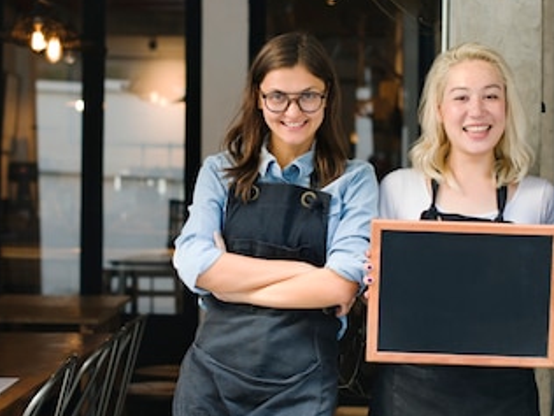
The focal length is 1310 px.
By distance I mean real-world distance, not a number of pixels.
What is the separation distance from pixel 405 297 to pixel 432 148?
395 millimetres

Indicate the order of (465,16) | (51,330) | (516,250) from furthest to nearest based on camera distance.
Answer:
(51,330) → (465,16) → (516,250)

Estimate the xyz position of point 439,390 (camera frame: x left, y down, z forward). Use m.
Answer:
(-0.36, 0.40, 2.92)

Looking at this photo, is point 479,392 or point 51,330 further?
point 51,330

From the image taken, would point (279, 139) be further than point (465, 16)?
No

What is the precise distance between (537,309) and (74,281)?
6.52m

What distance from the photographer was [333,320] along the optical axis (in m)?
3.07

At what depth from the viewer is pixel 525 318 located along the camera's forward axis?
2.83m

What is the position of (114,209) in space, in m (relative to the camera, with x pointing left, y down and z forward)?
(1.12, 0.01, 9.03)

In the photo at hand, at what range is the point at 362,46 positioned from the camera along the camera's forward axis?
8.90m

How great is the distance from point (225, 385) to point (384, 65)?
6.15m

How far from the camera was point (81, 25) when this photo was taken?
900cm

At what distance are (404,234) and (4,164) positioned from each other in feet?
21.6

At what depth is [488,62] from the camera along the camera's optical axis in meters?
2.99

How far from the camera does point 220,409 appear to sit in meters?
3.02

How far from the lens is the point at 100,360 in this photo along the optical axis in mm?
4386

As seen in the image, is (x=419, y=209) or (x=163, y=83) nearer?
(x=419, y=209)

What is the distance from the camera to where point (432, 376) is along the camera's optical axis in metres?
2.93

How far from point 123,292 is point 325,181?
606 cm

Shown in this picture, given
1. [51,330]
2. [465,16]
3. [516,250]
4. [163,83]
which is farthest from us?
[163,83]

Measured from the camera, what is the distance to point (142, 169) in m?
9.02

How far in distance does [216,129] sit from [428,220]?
5.92 metres

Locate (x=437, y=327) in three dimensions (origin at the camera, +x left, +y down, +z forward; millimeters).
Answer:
(-344, 256, 2826)
